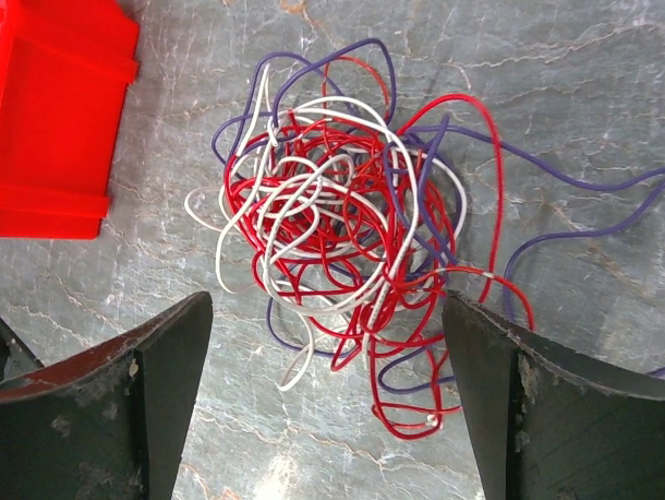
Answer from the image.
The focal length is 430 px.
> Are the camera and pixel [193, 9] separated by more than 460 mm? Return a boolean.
False
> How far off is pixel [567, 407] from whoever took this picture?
73 mm
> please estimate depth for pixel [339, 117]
180 mm
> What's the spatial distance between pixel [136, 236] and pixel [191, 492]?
162 mm
